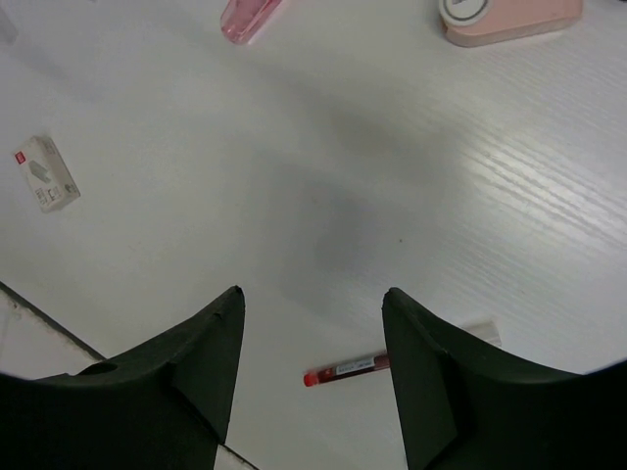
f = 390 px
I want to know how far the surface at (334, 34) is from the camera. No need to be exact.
23 cm

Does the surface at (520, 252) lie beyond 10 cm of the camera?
yes

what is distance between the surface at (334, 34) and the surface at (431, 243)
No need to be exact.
14 cm

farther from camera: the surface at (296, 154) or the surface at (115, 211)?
the surface at (115, 211)

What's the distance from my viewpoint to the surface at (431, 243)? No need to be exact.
25 cm

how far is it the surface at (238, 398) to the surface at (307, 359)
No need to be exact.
8 cm

